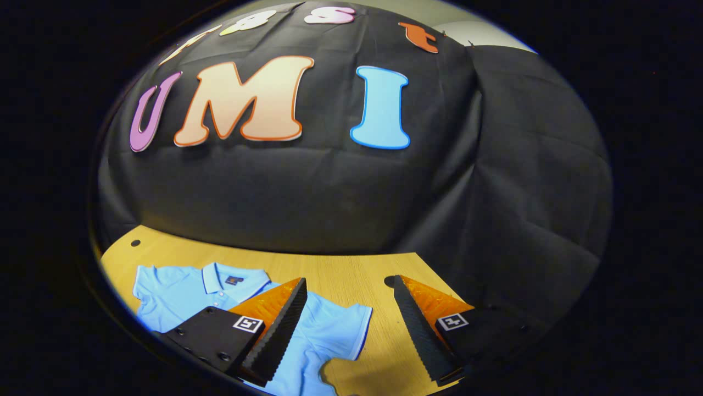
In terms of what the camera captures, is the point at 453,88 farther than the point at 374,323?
Yes

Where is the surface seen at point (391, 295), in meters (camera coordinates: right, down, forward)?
(0.088, 0.234, 0.333)

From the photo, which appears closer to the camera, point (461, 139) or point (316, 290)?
point (316, 290)

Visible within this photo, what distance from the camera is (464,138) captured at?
51.4 centimetres

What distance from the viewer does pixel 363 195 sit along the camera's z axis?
462mm

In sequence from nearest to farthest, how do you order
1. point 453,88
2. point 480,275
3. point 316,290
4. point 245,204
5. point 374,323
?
point 374,323 → point 316,290 → point 245,204 → point 453,88 → point 480,275

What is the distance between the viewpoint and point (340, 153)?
0.415 meters

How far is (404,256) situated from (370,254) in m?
0.109

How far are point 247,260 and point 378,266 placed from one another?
0.354 metres

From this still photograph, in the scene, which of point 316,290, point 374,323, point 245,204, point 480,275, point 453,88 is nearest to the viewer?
point 374,323

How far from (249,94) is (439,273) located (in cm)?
99.9

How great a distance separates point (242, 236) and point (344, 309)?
0.343 meters

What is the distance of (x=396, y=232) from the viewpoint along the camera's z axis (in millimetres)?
541

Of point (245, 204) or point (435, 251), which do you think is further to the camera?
point (435, 251)

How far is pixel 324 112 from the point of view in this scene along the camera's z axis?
14.97 inches

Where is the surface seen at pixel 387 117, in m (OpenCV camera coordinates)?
(0.097, -0.259, 0.418)

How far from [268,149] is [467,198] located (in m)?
0.704

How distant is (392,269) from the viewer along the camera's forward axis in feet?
1.425

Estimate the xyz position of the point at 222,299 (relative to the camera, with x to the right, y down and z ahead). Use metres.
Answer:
(-0.257, 0.219, 0.223)

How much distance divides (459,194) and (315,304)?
619mm

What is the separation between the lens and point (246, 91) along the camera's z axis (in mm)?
295

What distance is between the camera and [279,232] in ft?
1.431

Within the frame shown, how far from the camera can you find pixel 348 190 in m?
0.446
